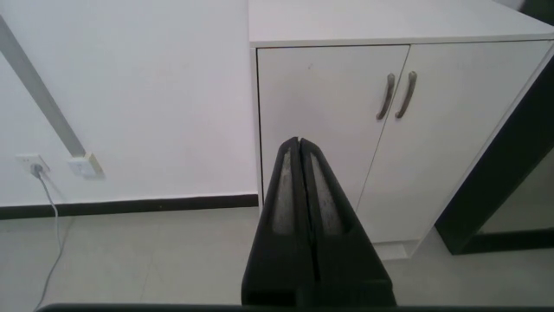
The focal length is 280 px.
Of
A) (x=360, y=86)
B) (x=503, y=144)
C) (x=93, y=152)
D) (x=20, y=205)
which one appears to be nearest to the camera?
(x=360, y=86)

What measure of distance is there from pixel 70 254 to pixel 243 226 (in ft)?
2.27

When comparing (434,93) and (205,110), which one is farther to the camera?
(205,110)

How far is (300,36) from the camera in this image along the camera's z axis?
48.7 centimetres

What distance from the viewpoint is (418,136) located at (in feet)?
2.19

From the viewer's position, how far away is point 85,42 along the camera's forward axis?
765mm

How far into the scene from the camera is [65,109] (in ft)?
2.94

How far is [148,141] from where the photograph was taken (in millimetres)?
1005

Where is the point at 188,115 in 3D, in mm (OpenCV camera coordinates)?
(-290, -147, 943)

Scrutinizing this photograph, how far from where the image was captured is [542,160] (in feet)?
2.47

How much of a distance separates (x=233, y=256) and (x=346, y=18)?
3.041ft

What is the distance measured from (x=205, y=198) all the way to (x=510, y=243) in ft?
4.10

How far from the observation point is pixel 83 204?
3.929 ft

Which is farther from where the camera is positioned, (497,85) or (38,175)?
(38,175)

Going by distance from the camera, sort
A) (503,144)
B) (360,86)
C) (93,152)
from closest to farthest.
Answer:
1. (360,86)
2. (503,144)
3. (93,152)

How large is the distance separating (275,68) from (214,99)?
446 millimetres

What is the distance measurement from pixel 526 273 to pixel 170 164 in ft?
4.74

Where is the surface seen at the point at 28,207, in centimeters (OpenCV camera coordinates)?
(-104.4, 20.0, 118.8)

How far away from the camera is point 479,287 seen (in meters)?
1.06

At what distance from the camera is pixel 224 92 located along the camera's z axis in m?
0.90

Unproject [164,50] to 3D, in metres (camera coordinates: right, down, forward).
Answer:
(-0.314, -0.307, 0.794)

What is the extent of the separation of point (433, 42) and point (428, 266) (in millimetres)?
930

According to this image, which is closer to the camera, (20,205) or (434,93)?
(434,93)
